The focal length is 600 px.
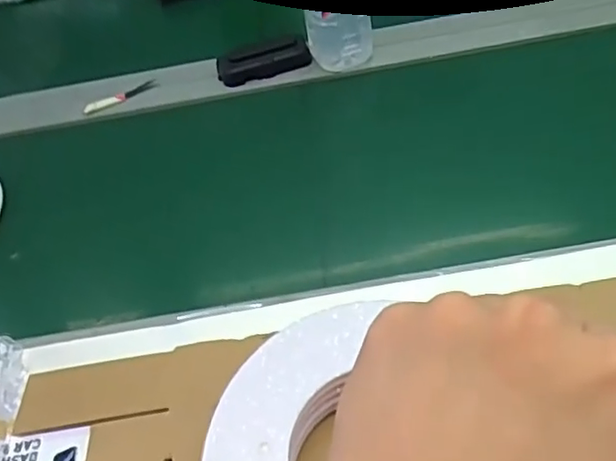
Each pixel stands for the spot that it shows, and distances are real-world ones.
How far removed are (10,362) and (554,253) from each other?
413 millimetres

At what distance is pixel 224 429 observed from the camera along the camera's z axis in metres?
0.338

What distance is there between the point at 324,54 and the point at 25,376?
1.439 feet

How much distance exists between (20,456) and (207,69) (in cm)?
46.1

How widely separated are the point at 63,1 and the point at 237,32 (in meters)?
0.318

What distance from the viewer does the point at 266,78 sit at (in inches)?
26.70

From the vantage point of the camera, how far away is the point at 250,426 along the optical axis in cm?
34.0

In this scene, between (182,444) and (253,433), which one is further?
(182,444)

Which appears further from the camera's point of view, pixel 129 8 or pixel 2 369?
pixel 129 8

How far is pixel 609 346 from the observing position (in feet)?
0.502

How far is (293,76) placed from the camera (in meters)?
0.675

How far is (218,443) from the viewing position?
333 mm

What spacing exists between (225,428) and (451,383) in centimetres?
20.8

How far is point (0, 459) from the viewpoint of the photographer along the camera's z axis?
0.393 m

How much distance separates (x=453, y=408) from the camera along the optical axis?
0.160 meters

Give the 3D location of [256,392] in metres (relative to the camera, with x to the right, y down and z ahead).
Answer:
(-0.030, 0.095, 0.350)

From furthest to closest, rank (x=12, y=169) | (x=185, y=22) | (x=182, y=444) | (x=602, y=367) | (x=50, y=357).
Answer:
(x=185, y=22) > (x=12, y=169) > (x=50, y=357) > (x=182, y=444) > (x=602, y=367)

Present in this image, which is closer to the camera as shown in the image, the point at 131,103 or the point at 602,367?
the point at 602,367

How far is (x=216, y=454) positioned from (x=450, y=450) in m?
0.205

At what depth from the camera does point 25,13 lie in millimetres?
950

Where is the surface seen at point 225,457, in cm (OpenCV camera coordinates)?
(-4.5, 12.5, 32.9)

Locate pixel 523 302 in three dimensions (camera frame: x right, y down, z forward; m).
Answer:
(0.059, 0.020, 0.165)

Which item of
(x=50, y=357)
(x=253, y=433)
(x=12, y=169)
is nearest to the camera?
(x=253, y=433)
